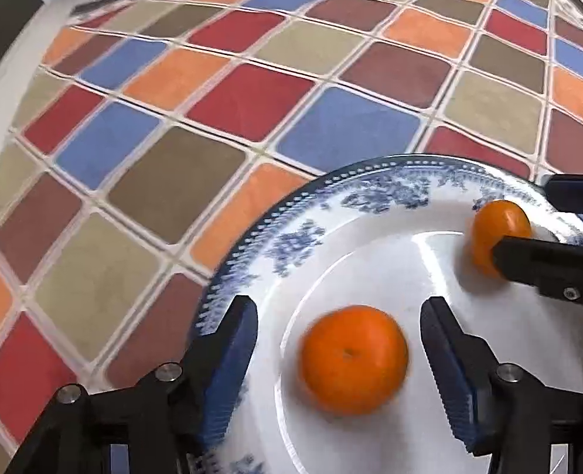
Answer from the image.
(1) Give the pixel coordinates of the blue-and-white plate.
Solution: x=285, y=237
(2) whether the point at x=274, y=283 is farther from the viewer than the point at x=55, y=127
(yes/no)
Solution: no
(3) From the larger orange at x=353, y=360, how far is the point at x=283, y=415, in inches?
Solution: 1.6
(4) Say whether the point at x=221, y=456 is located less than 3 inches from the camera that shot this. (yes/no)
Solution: no
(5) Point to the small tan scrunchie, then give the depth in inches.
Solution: not visible
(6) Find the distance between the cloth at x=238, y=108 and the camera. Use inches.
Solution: 8.8
